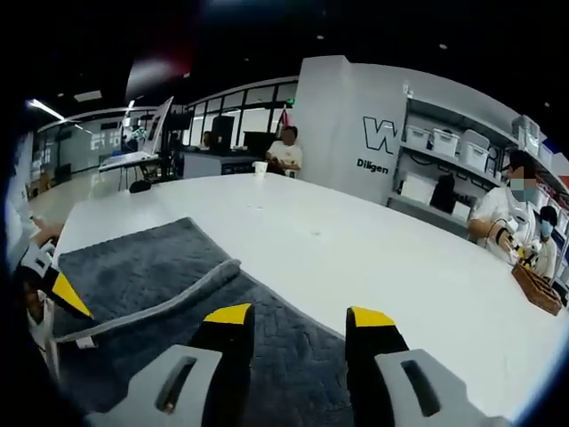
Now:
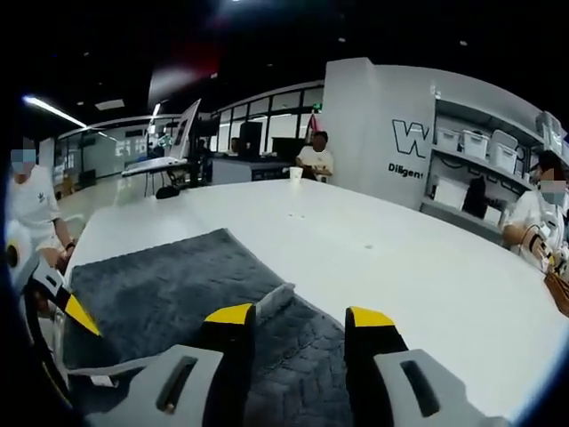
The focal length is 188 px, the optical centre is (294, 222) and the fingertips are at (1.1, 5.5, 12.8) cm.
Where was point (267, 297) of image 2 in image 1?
[215, 269]
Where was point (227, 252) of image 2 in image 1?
[189, 237]
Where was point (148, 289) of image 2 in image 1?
[123, 268]
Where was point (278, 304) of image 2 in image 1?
[224, 276]
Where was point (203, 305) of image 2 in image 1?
[166, 278]
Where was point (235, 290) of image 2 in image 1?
[193, 266]
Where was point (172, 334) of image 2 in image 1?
[142, 301]
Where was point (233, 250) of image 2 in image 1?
[194, 235]
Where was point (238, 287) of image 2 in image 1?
[196, 264]
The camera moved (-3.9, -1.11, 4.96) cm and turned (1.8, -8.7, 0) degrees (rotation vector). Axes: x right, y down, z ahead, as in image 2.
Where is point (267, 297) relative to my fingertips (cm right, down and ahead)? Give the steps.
Match in image 1: (215, 269)
Lens distortion: small
Without the rotation = (215, 269) rotated by (-1.8, 8.7, 0) degrees = (246, 273)
Parallax in y = 273 - 297 = -24 px
Pixels from centre = 273 - 222 = 51 px
Depth = (focal length * move down - pixels from centre * move ahead) / parallax = (188 * (-1.11) - 51 * 4.96) / (-24) = (-208.68 - 252.96) / (-24) = -461.64 / (-24) = 19.2 cm
Right of the camera: about -3.0 cm
Down from the camera: about 8.1 cm
Offset = (right, down, depth) - fingertips = (-3.0, 8.1, 19.2) - (1.1, 5.5, 12.8) = (-4.1, 2.6, 6.4) cm
Is that point where the fingertips would close? no
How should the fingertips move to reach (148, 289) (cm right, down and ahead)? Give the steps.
Match in image 1: (123, 268)
Lens distortion: too large to triangulate
Depth by eye: about 18.0 cm
Right of the camera: about -19.3 cm
Down from the camera: about 8.8 cm
Offset = (right, down, depth) - fingertips = (-19.3, 8.8, 18.0) - (1.1, 5.5, 12.8) = (-20.4, 3.3, 5.2) cm
Is that point where the fingertips would close? no
